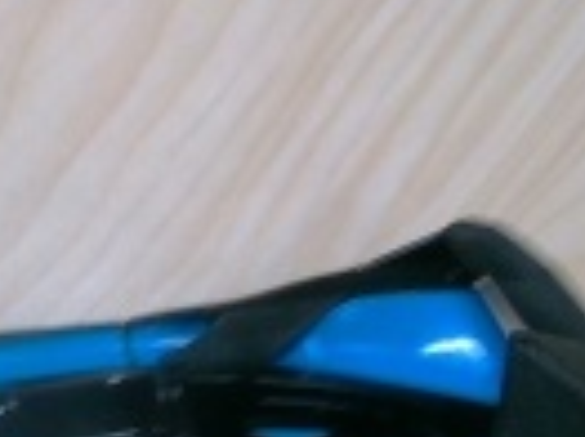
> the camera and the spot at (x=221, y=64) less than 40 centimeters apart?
yes
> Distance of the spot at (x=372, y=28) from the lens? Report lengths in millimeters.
218 millimeters
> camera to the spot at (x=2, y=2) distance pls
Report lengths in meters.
0.199 meters
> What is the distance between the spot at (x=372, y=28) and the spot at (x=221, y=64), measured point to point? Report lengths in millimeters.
35 millimeters
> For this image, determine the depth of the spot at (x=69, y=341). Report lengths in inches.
5.3 inches
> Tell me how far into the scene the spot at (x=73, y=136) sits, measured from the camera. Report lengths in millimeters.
185 millimeters
